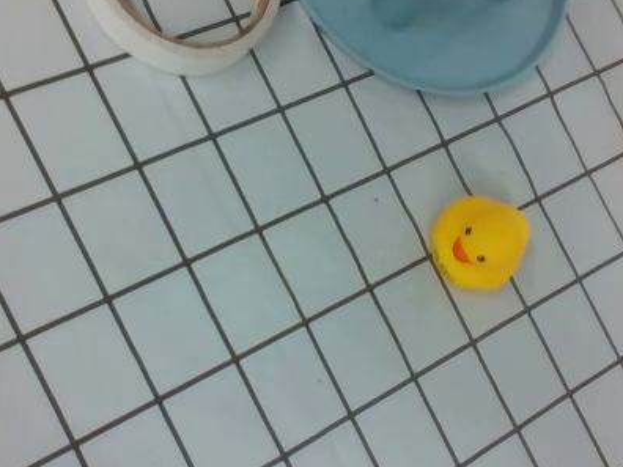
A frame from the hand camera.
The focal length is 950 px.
Along the viewing direction, how far away is the yellow duck located at (477, 239)? (in inches)
Answer: 17.8 inches
Need depth of the spot at (131, 397) from the camera. (in inches)
Answer: 15.5 inches
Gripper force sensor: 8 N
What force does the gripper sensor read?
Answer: The gripper force sensor reads 8 N.
Find the depth of the spot at (145, 79). (in inches)
Answer: 17.0 inches
Which has the larger depth value, the spot at (269, 409) or the spot at (433, 222)?
Answer: the spot at (433, 222)
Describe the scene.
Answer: A yellow rubber duck with an orange beak sits on a white surface with a dark grid pattern. At the top edge, a rounded blue object and what looks like a roll of pale tape are partly in view.
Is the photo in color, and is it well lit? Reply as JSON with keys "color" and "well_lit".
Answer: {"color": true, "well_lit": true}
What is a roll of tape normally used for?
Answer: It is normally used for sticking, sealing or holding things together.
